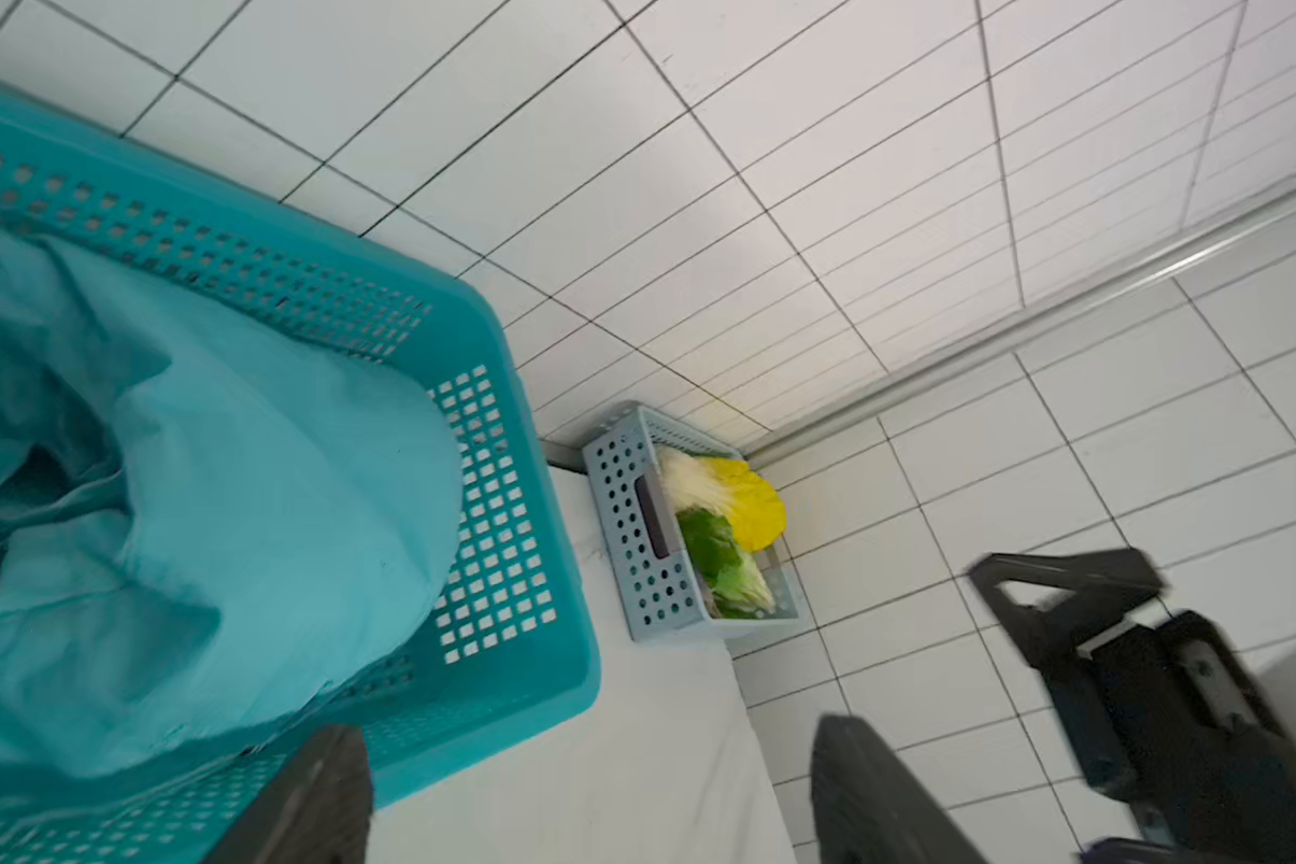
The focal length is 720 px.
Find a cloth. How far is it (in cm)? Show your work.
Location: (209, 507)
Opposite edges: (100, 776), (232, 310)
Size in pixels = sqrt((232 - 100)^2 + (776 - 310)^2) = 484 px
Actual size ≈ 17.6 cm
Depth = focal length * actual size / size in pixels = 720 * 17.6 / 484 = 26.2 cm
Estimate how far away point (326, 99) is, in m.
0.335
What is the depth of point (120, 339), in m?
0.274
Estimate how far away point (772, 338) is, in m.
0.696
